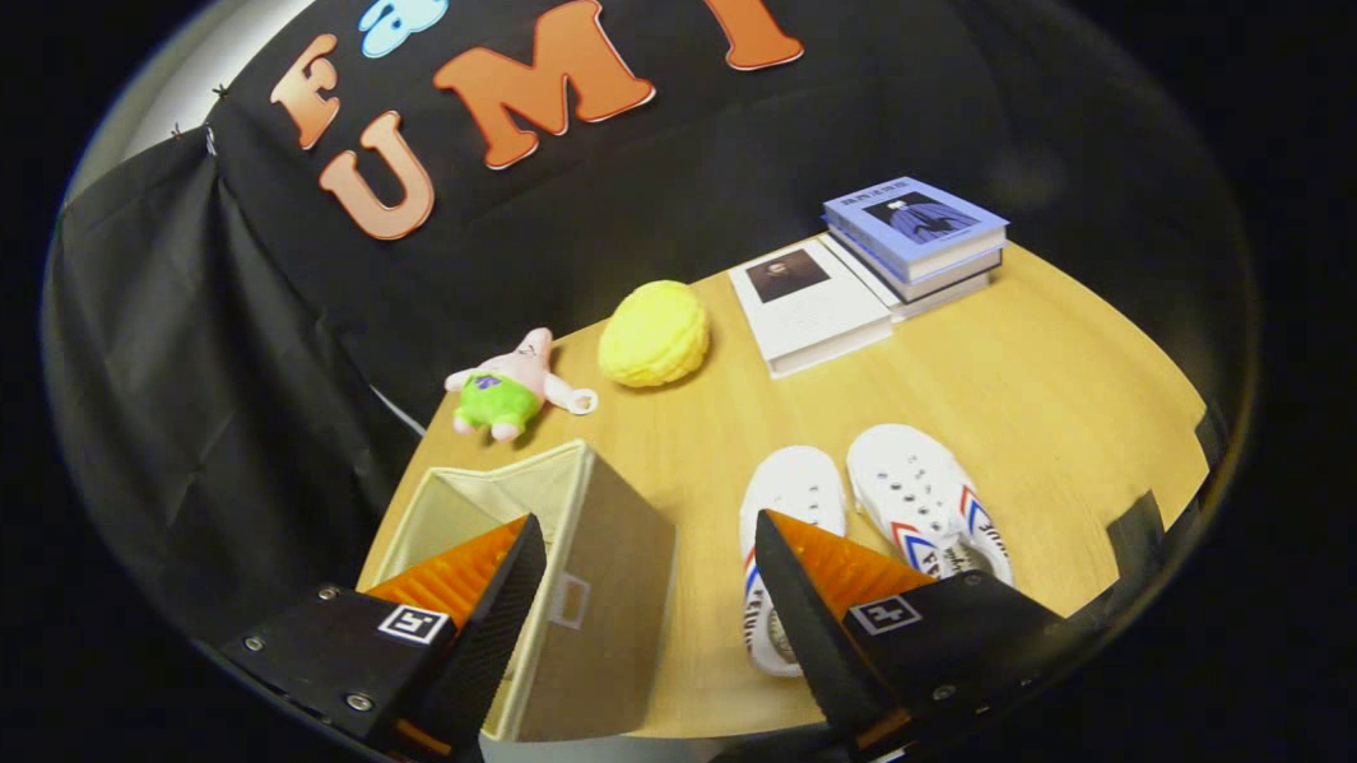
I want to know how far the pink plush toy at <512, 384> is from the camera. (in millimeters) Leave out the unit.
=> 582
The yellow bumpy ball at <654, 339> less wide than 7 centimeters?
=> no
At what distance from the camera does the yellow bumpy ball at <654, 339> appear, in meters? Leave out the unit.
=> 0.499
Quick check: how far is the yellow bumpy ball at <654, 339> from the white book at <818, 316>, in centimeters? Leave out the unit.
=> 19.9
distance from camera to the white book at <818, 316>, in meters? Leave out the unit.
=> 0.464
